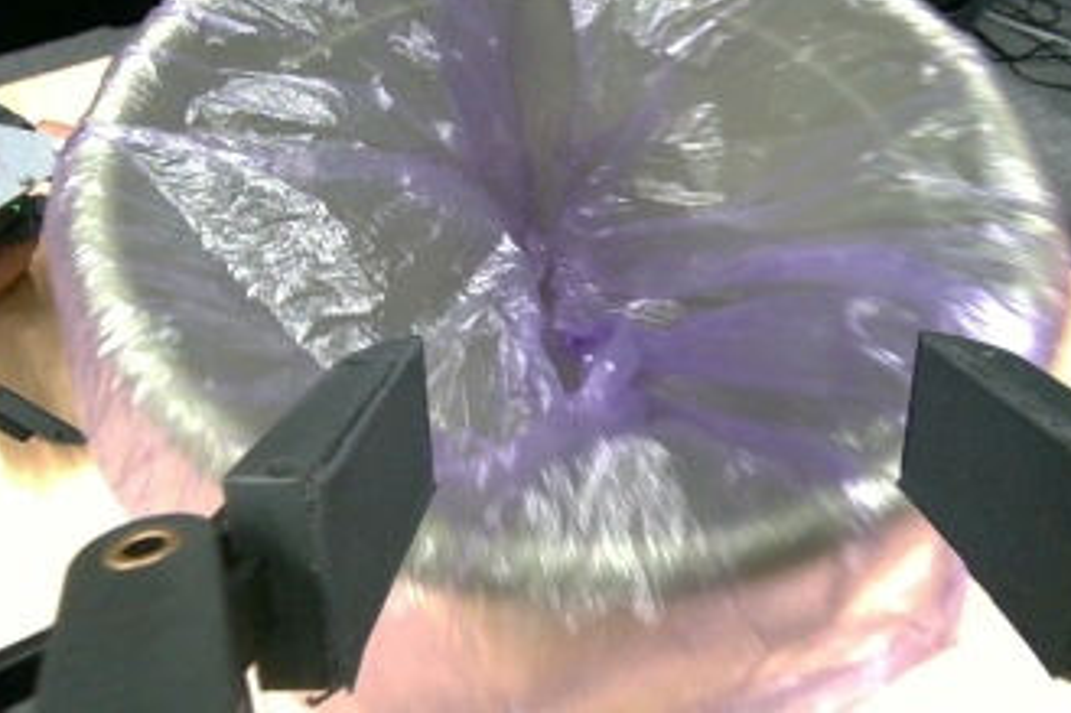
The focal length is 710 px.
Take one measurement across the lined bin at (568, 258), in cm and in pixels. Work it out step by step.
True size ~ 19.6 cm
Opposite edges: (60, 322), (1062, 322)
Apparent size = 1062 - 60 = 1002 px
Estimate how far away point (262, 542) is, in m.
0.064
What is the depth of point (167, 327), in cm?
13.2
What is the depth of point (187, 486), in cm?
11.8
